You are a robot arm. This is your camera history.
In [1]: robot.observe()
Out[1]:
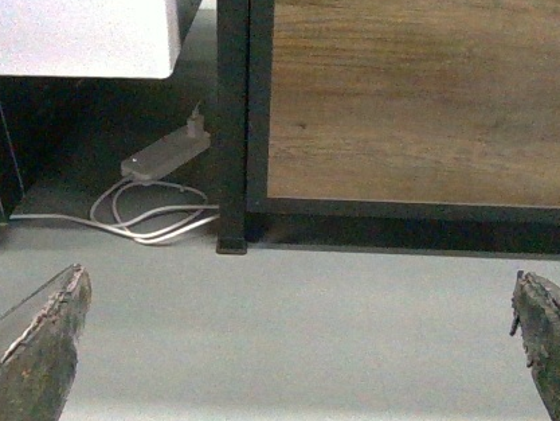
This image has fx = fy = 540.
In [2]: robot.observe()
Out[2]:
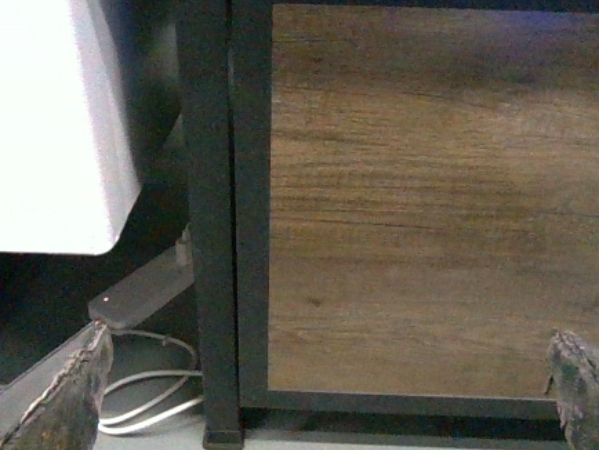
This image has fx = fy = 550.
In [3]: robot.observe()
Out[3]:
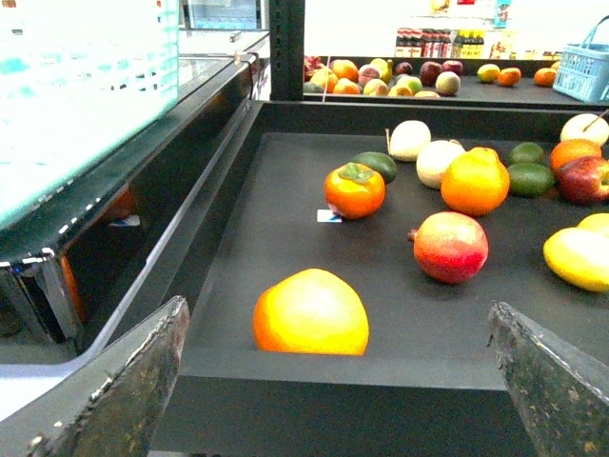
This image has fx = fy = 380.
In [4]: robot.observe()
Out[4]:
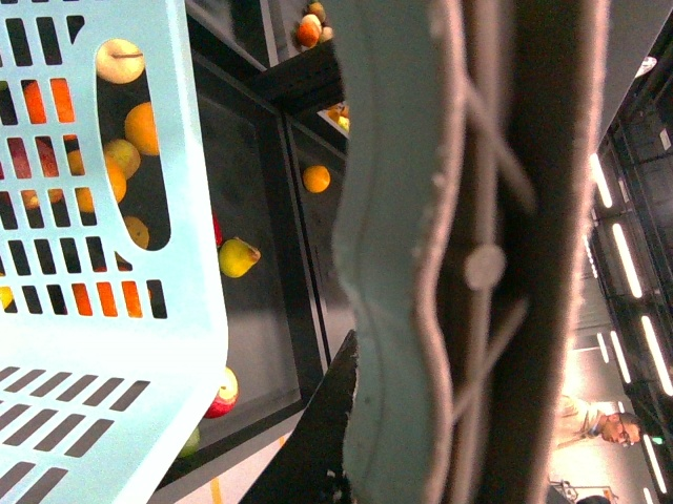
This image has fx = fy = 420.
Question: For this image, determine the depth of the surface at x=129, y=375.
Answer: It's 0.239 metres away.

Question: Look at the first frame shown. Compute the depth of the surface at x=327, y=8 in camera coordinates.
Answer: The surface at x=327, y=8 sits about 0.652 metres away.

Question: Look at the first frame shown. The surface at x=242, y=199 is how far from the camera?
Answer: 0.831 metres, roughly.

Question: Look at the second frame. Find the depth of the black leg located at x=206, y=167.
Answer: About 0.442 metres.

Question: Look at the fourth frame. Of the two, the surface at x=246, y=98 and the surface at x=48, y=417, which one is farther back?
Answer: Looks like the surface at x=246, y=98.

